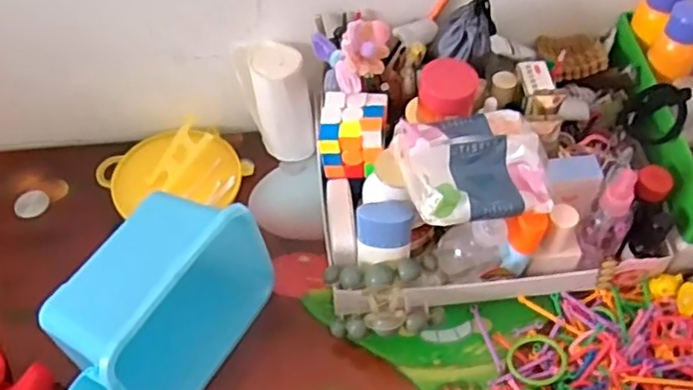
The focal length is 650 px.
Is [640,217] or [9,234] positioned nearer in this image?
[640,217]

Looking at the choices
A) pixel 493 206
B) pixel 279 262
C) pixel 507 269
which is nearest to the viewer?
pixel 493 206

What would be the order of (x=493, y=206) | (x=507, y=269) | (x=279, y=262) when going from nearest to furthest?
1. (x=493, y=206)
2. (x=507, y=269)
3. (x=279, y=262)

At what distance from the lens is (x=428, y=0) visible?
0.617 metres

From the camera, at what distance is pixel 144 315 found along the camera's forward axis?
18.37 inches

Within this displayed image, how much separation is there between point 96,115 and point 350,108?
31.0cm

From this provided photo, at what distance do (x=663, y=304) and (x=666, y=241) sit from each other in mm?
55

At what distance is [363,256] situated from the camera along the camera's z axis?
556 mm

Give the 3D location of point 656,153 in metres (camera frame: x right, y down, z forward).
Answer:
(0.281, -0.038, 0.592)

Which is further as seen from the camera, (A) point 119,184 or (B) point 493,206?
(A) point 119,184

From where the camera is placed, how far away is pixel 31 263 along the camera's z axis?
646 millimetres

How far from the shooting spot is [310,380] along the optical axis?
22.83 inches

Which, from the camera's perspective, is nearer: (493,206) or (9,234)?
(493,206)

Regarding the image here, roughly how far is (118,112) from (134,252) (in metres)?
0.255

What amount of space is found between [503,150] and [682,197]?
0.181 meters

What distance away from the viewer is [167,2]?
62.5 centimetres

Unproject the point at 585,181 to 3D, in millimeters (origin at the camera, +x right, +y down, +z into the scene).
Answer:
(202, -11, 551)

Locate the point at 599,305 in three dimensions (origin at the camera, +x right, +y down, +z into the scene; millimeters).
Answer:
(228, 99, 587)

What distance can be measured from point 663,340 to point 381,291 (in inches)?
9.49

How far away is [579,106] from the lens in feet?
2.018

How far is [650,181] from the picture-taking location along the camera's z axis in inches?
21.32

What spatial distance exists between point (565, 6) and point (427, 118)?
20.7 cm

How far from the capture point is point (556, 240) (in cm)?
54.6
